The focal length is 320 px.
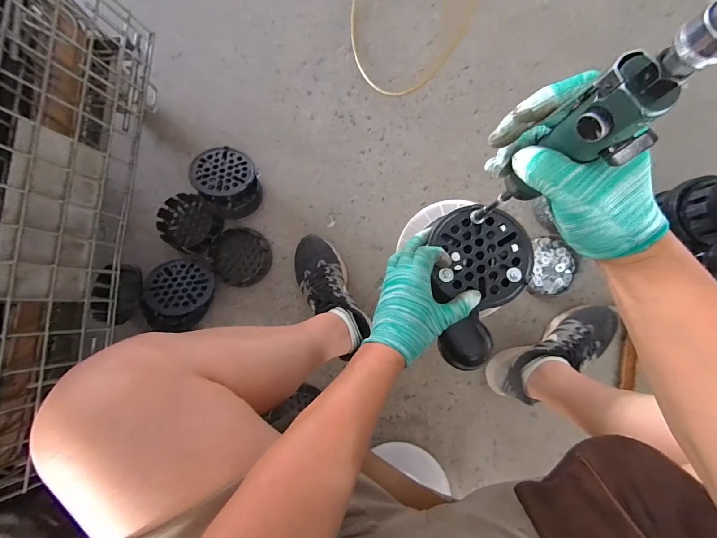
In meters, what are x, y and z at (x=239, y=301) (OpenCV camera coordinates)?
(-0.272, 0.074, 0.739)

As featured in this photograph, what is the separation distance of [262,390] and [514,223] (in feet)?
1.264

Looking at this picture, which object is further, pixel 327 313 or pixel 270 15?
pixel 270 15

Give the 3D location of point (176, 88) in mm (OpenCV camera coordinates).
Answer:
(-444, -440, 792)

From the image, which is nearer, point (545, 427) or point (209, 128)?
point (545, 427)

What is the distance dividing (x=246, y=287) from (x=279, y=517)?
0.555 m

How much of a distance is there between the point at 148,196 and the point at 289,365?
0.582 meters

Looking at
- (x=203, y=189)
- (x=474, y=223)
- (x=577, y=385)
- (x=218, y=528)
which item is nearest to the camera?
(x=218, y=528)

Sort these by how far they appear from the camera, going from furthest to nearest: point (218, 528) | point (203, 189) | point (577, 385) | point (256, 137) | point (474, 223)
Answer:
point (256, 137) > point (203, 189) > point (577, 385) > point (474, 223) > point (218, 528)

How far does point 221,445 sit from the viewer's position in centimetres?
29.6

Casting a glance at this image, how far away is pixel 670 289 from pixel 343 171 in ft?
2.079

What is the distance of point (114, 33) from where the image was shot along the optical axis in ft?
1.833

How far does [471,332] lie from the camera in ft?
1.488

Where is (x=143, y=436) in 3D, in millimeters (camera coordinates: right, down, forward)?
(-172, 133, 259)

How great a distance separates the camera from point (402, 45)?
77.0cm

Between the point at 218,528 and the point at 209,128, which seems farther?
the point at 209,128

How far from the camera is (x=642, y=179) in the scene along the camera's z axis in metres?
0.232

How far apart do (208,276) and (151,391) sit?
0.452m

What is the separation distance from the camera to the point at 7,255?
1.393 ft

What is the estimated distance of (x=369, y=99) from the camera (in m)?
0.767

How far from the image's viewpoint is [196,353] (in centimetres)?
34.0

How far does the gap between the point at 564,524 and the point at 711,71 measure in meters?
1.039

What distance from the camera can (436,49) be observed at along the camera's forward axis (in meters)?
0.761
